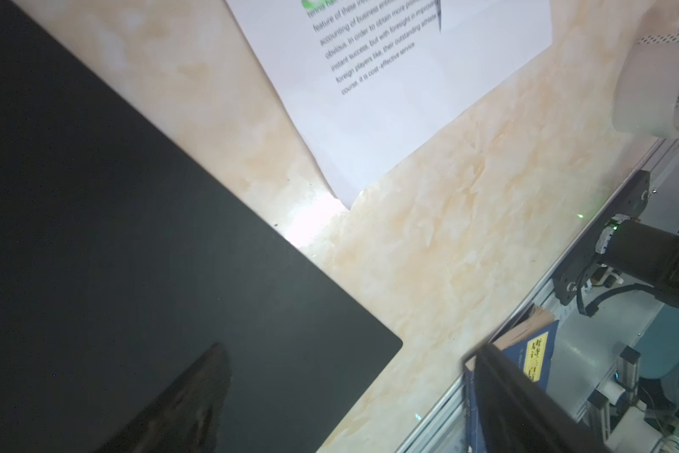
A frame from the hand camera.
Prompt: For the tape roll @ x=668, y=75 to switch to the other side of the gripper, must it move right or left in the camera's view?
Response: Left

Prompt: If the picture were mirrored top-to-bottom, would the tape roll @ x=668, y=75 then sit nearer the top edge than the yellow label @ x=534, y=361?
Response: No

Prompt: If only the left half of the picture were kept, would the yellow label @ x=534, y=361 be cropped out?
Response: Yes

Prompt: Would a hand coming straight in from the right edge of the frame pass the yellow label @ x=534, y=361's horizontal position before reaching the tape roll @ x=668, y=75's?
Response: No

